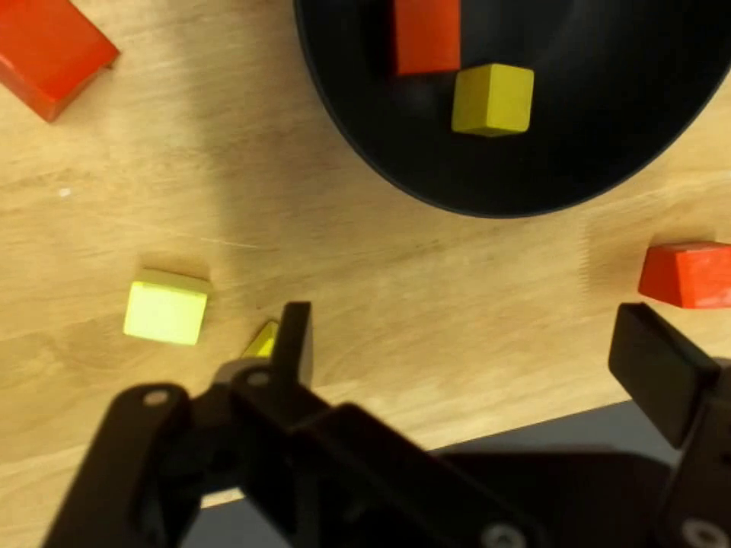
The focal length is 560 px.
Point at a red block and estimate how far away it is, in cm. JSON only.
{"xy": [695, 278], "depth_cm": 30.0}
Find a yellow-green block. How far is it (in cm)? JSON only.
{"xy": [496, 86], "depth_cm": 23.9}
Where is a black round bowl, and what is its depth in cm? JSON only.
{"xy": [627, 58], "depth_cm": 24.7}
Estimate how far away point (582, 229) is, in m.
0.310
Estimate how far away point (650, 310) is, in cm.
14.7
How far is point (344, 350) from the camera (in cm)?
31.9
